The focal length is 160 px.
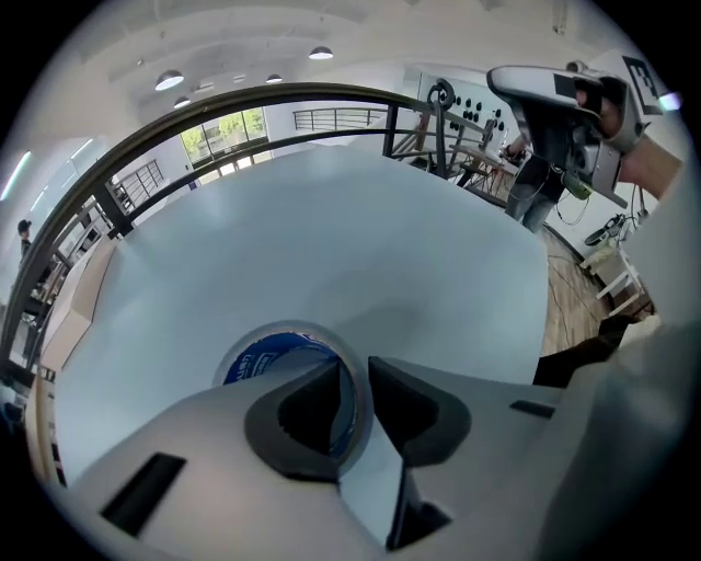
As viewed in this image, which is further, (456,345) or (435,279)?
(435,279)

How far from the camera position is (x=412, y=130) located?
0.903 metres

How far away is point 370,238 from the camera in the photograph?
22.0 centimetres

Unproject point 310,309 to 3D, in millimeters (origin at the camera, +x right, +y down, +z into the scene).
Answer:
(-41, 29, 158)

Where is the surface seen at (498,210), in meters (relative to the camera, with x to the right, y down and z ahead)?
(0.355, -0.167, 0.305)

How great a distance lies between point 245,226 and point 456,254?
1.065ft

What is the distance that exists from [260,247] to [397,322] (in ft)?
0.648

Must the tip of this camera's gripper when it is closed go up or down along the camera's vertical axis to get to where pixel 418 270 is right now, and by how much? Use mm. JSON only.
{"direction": "up", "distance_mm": 65}

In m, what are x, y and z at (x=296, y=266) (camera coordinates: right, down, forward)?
(-0.066, -0.015, 0.188)

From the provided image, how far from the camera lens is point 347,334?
0.144m

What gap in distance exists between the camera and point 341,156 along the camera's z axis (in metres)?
0.462

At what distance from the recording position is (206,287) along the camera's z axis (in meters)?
0.166

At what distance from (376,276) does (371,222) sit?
0.101 metres

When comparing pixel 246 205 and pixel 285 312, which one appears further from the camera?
pixel 246 205

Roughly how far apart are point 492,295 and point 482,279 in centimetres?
2.4

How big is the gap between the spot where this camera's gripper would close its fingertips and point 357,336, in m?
0.033

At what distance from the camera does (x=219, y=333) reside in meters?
0.137

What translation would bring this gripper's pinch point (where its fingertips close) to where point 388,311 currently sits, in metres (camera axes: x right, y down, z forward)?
(0.027, -0.022, 0.048)

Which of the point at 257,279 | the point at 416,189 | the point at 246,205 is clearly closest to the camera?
the point at 257,279

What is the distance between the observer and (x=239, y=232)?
0.227m

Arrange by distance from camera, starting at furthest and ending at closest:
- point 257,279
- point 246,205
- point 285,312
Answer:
point 246,205, point 257,279, point 285,312

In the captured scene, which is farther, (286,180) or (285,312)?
(286,180)

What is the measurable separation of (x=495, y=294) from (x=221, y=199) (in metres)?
0.537

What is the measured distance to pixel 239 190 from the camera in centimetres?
32.3

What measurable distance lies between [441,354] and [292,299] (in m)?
0.154

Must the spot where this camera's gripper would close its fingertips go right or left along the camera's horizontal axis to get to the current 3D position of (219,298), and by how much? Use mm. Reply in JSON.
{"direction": "left", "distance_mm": 161}

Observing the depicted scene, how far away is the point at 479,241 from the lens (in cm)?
22.8
